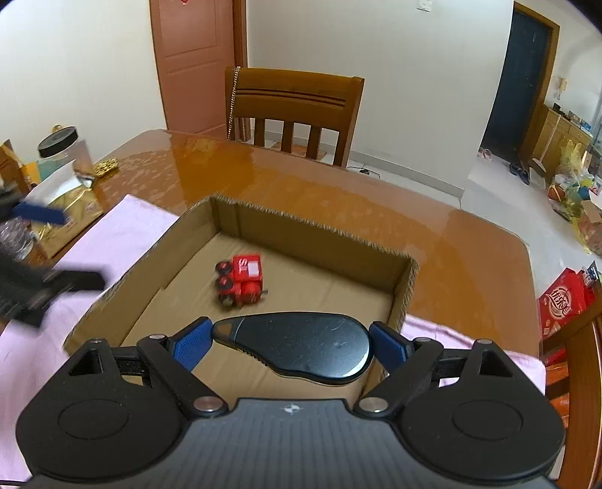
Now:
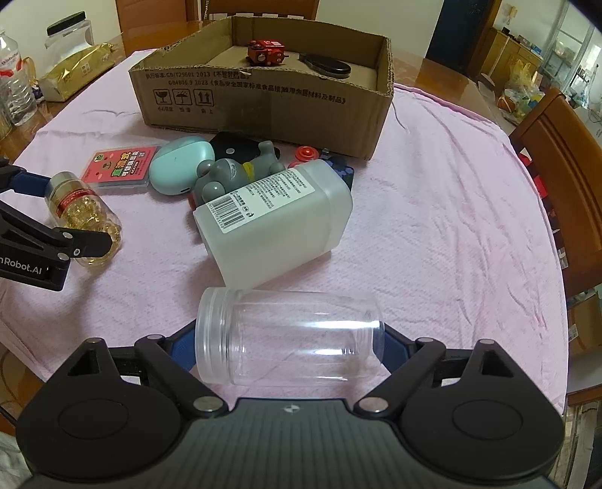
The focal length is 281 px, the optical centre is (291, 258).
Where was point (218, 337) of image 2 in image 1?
out of view
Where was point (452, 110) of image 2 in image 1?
hidden
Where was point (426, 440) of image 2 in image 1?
on the gripper
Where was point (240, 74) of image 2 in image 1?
hidden
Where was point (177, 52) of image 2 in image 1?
[122, 294]
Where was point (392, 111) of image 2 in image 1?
hidden
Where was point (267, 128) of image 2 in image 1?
hidden
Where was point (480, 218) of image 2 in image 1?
out of view
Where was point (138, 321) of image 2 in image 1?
out of view
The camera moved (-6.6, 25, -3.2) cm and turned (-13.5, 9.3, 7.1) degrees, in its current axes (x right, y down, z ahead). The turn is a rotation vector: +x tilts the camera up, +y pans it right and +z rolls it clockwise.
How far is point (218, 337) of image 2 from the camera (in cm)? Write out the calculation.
In image 1: out of view, so can't triangulate
Depth ≈ 10.5 cm
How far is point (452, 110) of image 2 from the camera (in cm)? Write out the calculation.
In image 1: hidden, so can't triangulate
Depth ≈ 33.7 cm
